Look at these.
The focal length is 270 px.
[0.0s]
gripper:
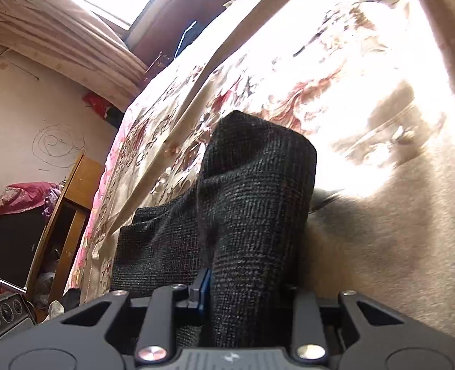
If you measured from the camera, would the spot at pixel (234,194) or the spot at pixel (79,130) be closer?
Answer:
the spot at pixel (234,194)
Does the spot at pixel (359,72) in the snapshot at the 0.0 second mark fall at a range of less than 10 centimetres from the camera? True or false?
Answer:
false
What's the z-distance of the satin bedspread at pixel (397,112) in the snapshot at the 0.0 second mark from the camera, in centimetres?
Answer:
14.9 centimetres
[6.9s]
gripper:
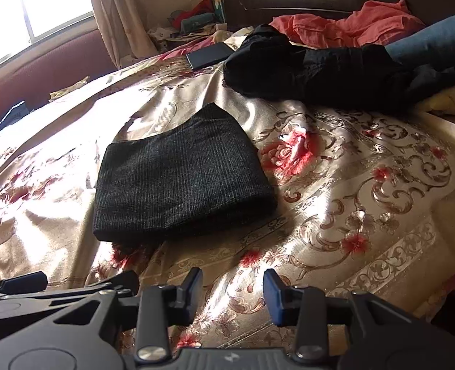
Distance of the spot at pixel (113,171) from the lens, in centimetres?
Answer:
36.4 centimetres
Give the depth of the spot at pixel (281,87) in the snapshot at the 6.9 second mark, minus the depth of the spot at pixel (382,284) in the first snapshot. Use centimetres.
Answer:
34.4 centimetres
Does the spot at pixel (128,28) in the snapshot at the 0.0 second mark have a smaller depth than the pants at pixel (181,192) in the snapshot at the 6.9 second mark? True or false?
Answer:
false
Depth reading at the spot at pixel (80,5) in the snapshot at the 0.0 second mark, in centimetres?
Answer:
171.4 centimetres
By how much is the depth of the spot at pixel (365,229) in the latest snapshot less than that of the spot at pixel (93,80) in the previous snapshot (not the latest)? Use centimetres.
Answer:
188.3 centimetres
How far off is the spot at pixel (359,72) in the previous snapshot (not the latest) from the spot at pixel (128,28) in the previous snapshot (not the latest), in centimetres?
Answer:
244.0 centimetres
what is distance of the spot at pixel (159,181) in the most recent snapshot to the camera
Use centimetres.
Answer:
34.7 centimetres
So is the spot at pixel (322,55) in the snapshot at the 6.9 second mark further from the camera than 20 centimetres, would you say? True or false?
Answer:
true
